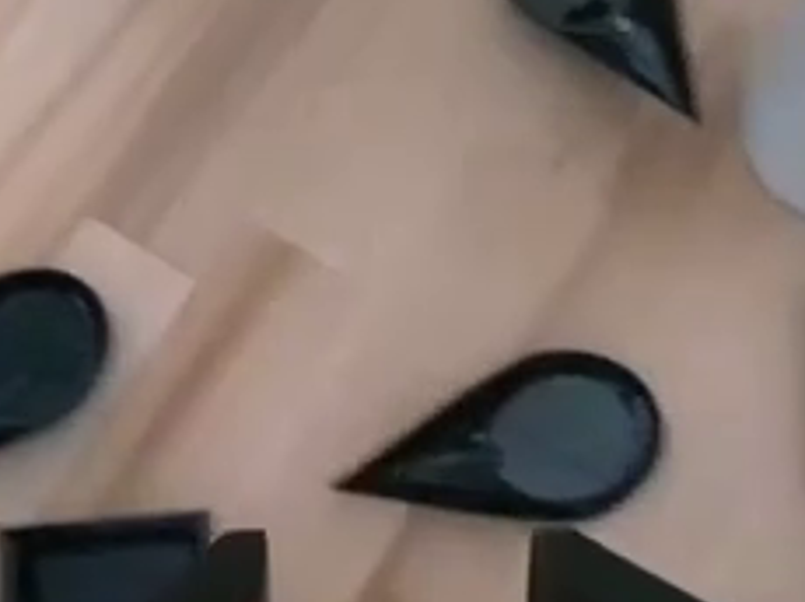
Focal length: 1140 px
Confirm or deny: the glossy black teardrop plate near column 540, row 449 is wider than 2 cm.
yes
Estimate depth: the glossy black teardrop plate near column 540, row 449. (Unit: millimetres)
approx. 326 mm
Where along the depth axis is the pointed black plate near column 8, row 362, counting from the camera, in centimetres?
approx. 33.8 cm
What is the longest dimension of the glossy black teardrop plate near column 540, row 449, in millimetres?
approx. 76 mm
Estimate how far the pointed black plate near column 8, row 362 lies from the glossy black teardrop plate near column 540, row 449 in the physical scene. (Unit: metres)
approx. 0.158 m
